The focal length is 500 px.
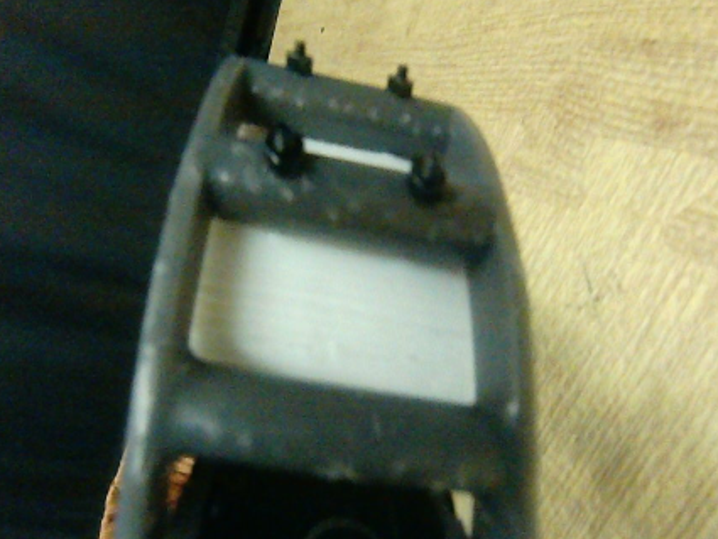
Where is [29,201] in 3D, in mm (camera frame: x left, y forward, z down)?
(323, 479, -64)

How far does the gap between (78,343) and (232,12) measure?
1.257ft

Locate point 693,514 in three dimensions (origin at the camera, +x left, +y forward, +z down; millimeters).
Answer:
(-61, 108, 45)

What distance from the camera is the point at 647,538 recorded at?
0.373 feet

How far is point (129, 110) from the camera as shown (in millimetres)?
509

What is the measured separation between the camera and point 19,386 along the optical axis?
0.502 meters

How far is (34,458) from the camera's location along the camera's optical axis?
1.717 ft

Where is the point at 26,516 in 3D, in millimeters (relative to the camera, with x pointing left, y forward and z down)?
(354, 530, 263)

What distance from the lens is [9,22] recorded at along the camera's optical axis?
0.448 m

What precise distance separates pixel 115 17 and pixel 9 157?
6.71 inches

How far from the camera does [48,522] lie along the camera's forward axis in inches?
21.38

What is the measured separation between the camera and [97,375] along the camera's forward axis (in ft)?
1.764

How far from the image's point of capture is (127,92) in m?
0.505

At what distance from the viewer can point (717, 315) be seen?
0.114 metres
